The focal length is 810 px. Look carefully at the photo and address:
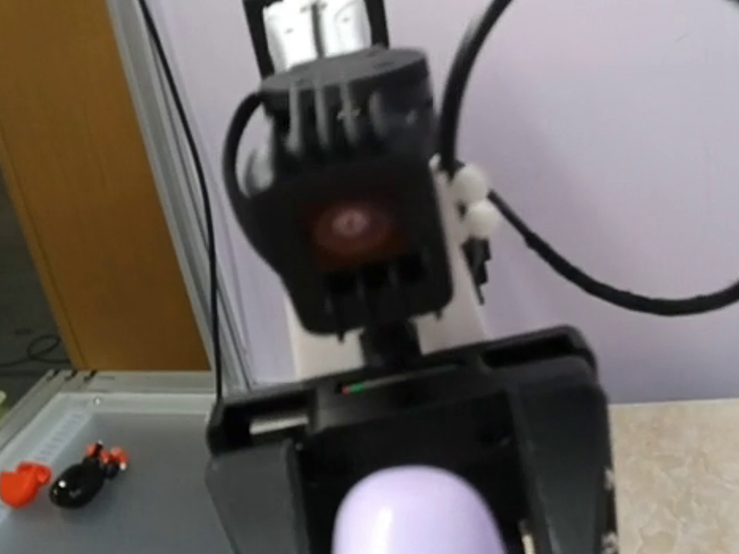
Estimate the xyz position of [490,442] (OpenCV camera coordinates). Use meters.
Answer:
(0.029, 0.040, 0.191)

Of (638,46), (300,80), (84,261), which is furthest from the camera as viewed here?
(84,261)

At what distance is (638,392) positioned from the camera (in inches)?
31.07

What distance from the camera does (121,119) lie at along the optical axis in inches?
54.74

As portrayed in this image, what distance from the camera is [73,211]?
1.511 m

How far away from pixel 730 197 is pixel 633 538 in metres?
0.309

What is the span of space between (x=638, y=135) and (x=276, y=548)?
592 mm

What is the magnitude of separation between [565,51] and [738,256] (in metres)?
0.248

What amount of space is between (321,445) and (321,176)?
0.071 metres

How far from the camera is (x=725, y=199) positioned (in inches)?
26.63

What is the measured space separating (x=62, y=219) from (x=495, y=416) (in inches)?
58.44

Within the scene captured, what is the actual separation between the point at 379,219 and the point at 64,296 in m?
1.589

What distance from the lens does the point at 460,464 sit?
19.2 cm

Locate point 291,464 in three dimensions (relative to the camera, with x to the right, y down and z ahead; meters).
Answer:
(-0.018, 0.043, 0.182)

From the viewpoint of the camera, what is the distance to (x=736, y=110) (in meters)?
0.638

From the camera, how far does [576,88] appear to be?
666 mm

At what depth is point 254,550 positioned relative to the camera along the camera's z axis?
167 millimetres

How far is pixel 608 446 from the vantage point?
0.564 feet

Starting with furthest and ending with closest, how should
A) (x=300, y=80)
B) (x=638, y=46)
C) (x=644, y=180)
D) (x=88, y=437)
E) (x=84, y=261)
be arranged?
(x=84, y=261), (x=88, y=437), (x=644, y=180), (x=638, y=46), (x=300, y=80)

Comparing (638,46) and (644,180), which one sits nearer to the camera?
(638,46)

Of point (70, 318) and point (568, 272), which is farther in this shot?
point (70, 318)

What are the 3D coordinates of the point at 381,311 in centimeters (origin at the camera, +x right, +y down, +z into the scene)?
(0.3, 0.8, 17.9)

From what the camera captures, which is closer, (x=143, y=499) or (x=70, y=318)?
(x=143, y=499)
